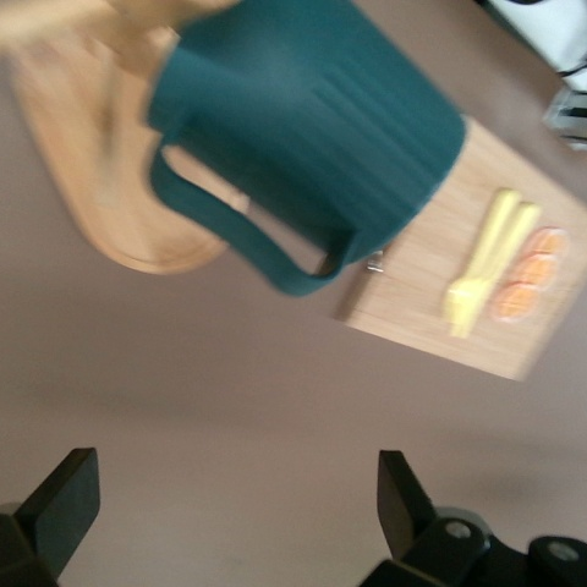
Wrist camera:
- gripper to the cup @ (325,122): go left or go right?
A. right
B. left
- A.
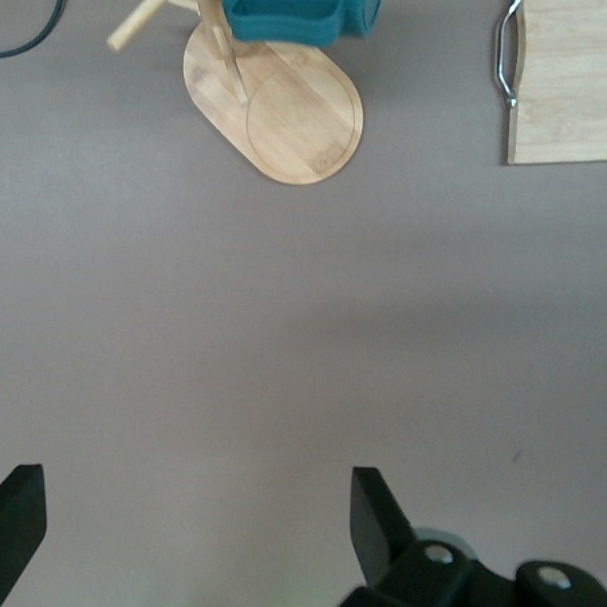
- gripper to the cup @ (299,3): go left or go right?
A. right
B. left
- A.
